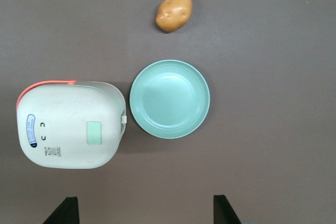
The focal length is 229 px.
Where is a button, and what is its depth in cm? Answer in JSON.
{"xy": [93, 133], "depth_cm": 41.5}
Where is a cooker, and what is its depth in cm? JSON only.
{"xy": [71, 124], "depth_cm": 41.0}
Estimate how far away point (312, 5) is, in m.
0.54
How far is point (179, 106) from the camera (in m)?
0.59
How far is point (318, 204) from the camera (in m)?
0.66
